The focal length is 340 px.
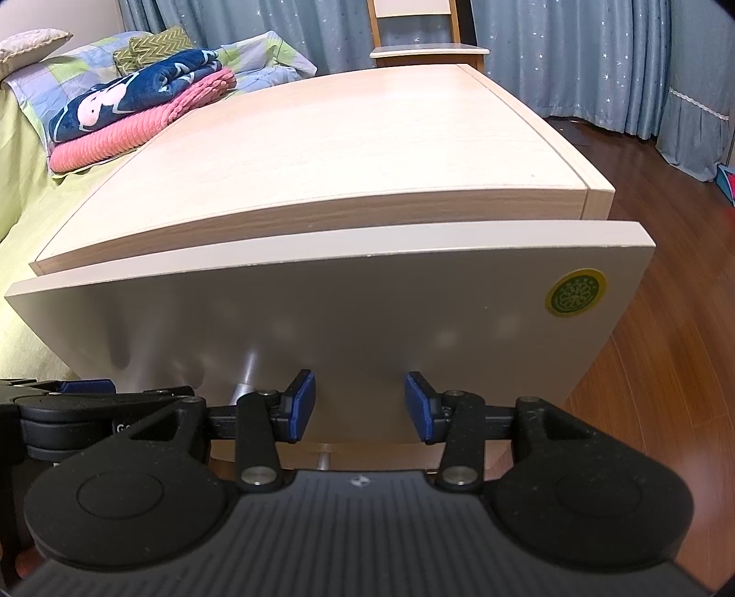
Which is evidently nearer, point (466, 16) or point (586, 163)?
point (586, 163)

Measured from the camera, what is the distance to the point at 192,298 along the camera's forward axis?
118mm

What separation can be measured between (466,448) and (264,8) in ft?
5.58

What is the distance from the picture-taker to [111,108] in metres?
0.57

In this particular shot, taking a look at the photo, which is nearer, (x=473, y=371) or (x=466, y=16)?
(x=473, y=371)

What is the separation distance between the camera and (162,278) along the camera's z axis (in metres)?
0.11

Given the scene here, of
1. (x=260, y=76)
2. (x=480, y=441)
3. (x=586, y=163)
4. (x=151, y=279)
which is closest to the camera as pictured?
(x=480, y=441)

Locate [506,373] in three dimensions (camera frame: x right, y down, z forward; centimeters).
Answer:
(6.5, 3.6, 13.9)

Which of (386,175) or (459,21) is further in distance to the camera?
(459,21)

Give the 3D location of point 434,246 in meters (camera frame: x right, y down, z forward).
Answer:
(0.021, -0.013, 0.097)

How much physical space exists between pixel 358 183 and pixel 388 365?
7.9 cm

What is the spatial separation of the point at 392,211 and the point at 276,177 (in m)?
0.07

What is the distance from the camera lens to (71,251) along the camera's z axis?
0.17m

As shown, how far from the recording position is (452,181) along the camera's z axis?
13.6cm

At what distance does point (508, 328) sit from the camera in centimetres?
11.8

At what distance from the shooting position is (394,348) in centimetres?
12.9

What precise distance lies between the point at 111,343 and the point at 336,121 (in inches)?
7.82

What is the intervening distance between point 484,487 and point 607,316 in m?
0.10

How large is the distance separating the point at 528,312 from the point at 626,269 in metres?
0.04

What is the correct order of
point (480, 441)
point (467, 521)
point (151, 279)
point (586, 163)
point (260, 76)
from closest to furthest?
point (467, 521) → point (480, 441) → point (151, 279) → point (586, 163) → point (260, 76)

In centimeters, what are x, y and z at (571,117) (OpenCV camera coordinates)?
(108.9, -90.3, 134.7)

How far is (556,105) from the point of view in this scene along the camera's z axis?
4.219 ft

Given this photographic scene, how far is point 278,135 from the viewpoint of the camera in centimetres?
21.6
